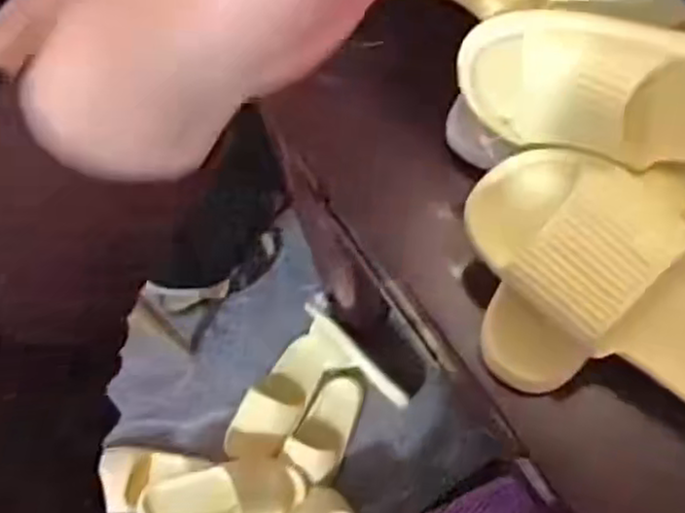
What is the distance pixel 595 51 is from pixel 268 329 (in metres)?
1.065

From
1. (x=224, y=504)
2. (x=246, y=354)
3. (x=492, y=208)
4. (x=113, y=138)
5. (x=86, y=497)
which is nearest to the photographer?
(x=113, y=138)

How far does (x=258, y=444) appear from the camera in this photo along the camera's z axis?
1.245m

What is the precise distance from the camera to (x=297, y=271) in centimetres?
142.2

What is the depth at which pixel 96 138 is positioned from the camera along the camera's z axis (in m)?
0.214

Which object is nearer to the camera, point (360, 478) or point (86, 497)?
point (86, 497)

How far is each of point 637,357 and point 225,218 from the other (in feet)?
3.260

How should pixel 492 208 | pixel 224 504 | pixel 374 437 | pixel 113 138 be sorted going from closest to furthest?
pixel 113 138, pixel 492 208, pixel 224 504, pixel 374 437

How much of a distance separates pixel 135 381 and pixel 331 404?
349mm

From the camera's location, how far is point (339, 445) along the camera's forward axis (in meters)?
1.260

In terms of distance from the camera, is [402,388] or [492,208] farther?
[402,388]

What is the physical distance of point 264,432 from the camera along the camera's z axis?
1.284m

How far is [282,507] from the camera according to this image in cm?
115.7

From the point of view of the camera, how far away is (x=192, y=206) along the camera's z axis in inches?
51.78

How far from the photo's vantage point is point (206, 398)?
1.381 metres

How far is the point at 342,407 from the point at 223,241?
1.243 feet

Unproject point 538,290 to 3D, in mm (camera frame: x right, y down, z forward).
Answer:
(127, 22, 456)

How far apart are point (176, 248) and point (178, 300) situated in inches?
3.89

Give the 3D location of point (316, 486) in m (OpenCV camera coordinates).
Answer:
(-0.042, 0.381, 1.186)

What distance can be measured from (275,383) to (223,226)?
0.305 metres

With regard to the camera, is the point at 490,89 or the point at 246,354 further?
the point at 246,354

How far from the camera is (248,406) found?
128.0 cm

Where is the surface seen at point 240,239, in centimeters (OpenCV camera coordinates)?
(-18.9, -3.1, 137.8)
